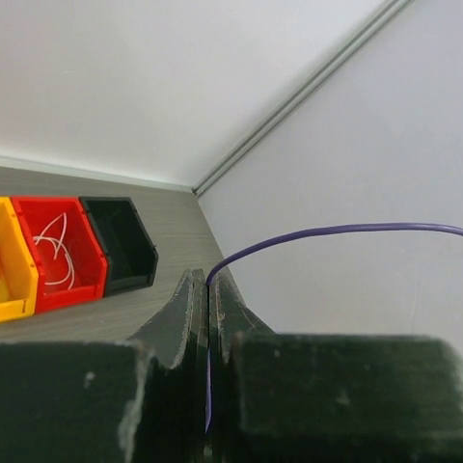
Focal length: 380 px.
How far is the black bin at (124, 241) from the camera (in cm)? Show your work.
Actual span ~ 18.2 cm
Edges: (111, 198), (134, 288)
Span in pixels = sqrt((134 - 111)**2 + (288 - 198)**2) = 93 px
Distance from the camera = focal length * actual span / span in pixels = 380 * 18.2 / 93 = 74.4 cm
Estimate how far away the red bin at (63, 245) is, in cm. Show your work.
Actual span ~ 17.9 cm
Edges: (52, 198), (74, 303)
Span in pixels = sqrt((74 - 52)**2 + (303 - 198)**2) = 107 px
Distance from the camera = focal length * actual span / span in pixels = 380 * 17.9 / 107 = 63.6 cm
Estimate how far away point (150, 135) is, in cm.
86.0
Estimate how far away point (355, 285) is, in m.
0.840
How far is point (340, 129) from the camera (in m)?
0.870
